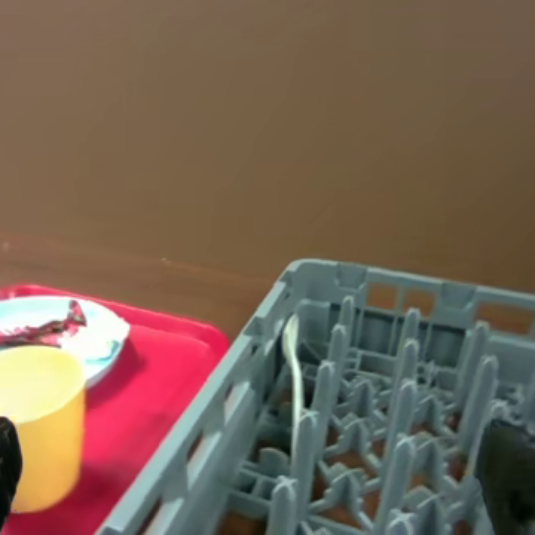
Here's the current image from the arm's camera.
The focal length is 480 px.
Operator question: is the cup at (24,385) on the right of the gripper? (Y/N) N
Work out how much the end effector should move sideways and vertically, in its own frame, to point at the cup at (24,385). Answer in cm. 15 to the left / 13 down
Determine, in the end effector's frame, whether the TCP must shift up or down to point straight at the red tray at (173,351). down
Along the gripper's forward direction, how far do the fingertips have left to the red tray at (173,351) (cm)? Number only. 33
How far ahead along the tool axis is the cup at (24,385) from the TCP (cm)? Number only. 18
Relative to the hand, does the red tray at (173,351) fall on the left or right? left
